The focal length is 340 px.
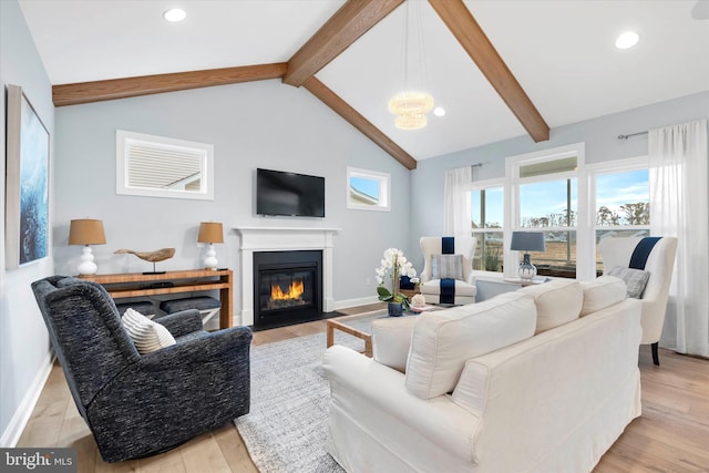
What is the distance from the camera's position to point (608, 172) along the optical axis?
420cm

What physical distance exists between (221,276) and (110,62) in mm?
2382

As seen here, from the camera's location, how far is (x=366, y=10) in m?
3.33

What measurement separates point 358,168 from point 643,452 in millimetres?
4772

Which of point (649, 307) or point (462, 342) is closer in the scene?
point (462, 342)

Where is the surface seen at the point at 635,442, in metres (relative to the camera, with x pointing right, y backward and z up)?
(1.64, -1.98, -1.21)

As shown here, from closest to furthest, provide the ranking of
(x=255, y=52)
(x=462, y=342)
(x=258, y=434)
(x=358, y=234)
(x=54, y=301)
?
(x=462, y=342)
(x=54, y=301)
(x=258, y=434)
(x=255, y=52)
(x=358, y=234)

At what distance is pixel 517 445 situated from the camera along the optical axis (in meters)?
1.23

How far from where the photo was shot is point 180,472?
5.65 ft

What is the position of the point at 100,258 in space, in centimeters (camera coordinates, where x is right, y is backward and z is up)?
(-269, -358, -23)

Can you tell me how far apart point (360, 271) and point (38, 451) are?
4.50m

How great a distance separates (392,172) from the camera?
20.6 ft

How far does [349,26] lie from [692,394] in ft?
14.5

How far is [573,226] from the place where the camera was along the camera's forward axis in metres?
4.55

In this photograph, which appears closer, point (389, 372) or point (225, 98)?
point (389, 372)

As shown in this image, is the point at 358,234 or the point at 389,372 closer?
the point at 389,372

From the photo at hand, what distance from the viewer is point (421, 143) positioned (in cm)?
582

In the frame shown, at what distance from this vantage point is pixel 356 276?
5727mm

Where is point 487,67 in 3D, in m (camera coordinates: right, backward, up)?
(1.50, -3.80, 1.90)

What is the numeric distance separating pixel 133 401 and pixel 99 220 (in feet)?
7.78

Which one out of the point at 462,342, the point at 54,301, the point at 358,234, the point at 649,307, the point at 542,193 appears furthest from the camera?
the point at 358,234

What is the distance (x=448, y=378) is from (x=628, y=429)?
1796 millimetres

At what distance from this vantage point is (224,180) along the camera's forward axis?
439cm
